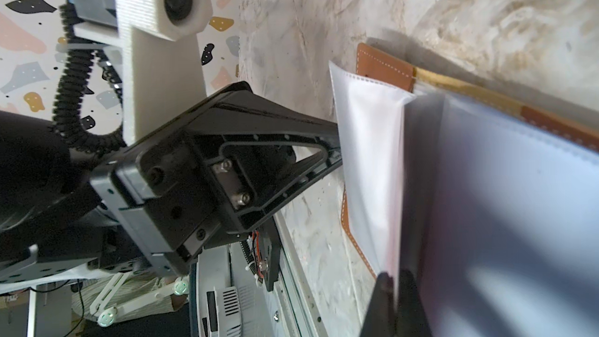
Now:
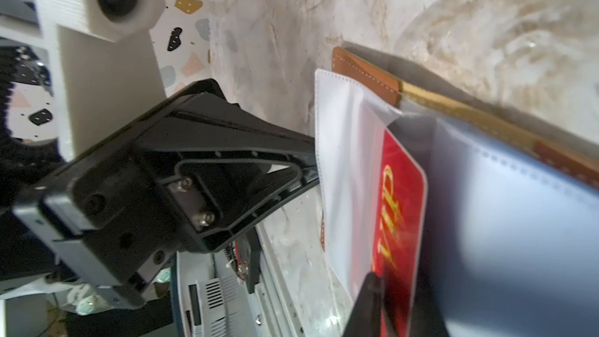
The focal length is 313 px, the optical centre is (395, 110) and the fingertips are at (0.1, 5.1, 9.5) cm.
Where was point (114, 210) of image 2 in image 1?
[170, 183]
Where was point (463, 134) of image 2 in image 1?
[467, 106]
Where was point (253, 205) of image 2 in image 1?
[283, 186]
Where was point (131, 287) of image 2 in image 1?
[179, 256]
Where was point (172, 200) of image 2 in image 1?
[215, 180]
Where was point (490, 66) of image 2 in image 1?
[488, 41]
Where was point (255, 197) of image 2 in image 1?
[284, 181]
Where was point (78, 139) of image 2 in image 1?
[139, 126]
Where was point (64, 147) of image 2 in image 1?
[128, 133]
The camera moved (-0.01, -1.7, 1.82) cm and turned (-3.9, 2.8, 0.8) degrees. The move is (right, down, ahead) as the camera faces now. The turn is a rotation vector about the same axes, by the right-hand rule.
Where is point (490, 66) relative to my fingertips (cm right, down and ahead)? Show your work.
Same point in image 1: (488, 41)
Lens distortion: small
With the camera's turn undone = (488, 41) rotated by (3.9, -2.8, -0.8) degrees = (472, 18)
Parallax in y = 18 - 66 = -48 px
Pixels from centre = 18 - 110 = -92 px
Depth = (focal length · move down - pixels from centre · move ahead) / parallax = (313 · (-1.7) - (-92) · 1.82) / (-48) = (-532.1 - (-167.44)) / (-48) = -364.66 / (-48) = 7.6 cm
Right of the camera = (x - centre x) · depth / focal length = (490 - 395) · 7.6 / 313 = 2.3 cm
Down from the camera = (y - centre y) · depth / focal length = (66 - 110) · 7.6 / 313 = -1.1 cm
Offset = (right, down, depth) - fingertips = (2.3, -1.1, 7.6) - (0.1, 5.1, 9.5) = (2.2, -6.2, -1.9) cm
Is that point where the fingertips would close? no
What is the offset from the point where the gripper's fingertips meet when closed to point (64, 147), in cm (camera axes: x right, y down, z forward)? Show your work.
Same point in image 1: (128, 133)
Lens distortion: small
With the camera's turn undone = (128, 133) rotated by (3.9, -2.8, -0.8) degrees = (102, 116)
Parallax in x = 102 - 64 = 38 px
Pixels from centre = 102 - 395 = -293 px
Depth = (focal length · move right - pixels from centre · move ahead) / parallax = (313 · (-0.01) - (-293) · 1.82) / 38 = (-3.13 - (-533.26)) / 38 = 530.13 / 38 = 14.0 cm
Right of the camera = (x - centre x) · depth / focal length = (64 - 395) · 14.0 / 313 = -14.8 cm
Down from the camera = (y - centre y) · depth / focal length = (147 - 110) · 14.0 / 313 = 1.7 cm
Offset = (right, down, depth) - fingertips = (-14.8, 1.7, 14.0) - (0.1, 5.1, 9.5) = (-14.9, -3.4, 4.5) cm
Is that point where the fingertips would close? no
